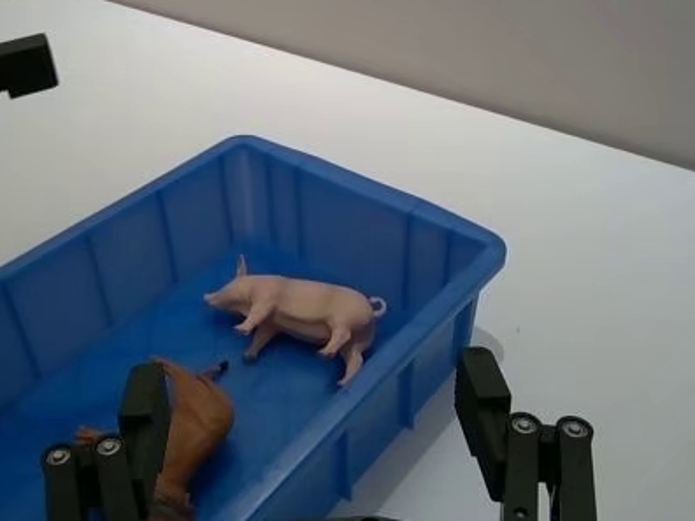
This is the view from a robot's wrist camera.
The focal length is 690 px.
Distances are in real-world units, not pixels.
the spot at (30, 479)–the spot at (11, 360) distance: 57 millimeters
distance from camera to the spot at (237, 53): 662 millimeters
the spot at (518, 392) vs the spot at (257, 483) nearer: the spot at (257, 483)
